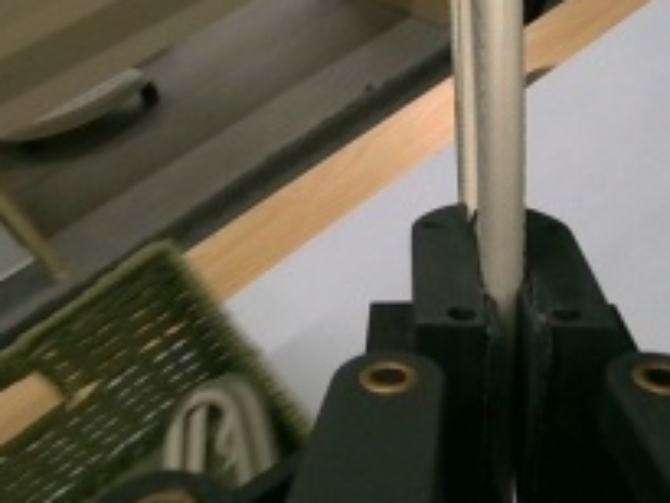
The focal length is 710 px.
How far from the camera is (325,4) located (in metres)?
2.112

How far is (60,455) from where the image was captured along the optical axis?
419 millimetres

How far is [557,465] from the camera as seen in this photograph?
0.261ft

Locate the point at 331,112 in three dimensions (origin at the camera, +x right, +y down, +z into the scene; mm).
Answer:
(-4, -337, 1717)

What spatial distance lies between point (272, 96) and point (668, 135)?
1426mm

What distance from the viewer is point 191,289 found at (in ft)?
1.297

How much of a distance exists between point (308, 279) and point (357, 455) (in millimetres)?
450

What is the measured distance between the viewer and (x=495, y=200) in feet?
0.274

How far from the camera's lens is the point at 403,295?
0.475m

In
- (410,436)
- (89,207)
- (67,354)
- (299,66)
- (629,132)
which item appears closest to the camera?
(410,436)

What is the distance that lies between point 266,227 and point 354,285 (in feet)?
0.412

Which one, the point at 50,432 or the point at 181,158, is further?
the point at 181,158

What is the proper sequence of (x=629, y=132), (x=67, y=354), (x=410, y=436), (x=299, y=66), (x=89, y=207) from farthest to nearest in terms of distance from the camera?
(x=299, y=66) > (x=89, y=207) > (x=629, y=132) > (x=67, y=354) > (x=410, y=436)

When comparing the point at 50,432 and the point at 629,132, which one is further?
the point at 629,132

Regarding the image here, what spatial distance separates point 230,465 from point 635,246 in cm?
28.6

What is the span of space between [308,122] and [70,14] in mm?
569

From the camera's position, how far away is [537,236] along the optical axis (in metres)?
0.096

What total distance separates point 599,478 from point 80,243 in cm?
166.3

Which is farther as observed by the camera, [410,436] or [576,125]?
[576,125]

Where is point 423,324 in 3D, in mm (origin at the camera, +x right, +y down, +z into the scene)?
(10, 8, 79)

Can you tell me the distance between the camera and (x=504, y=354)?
8.5cm

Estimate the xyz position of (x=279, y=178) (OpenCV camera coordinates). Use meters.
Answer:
(-0.120, -0.165, 1.601)

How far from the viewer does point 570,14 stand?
0.684 metres
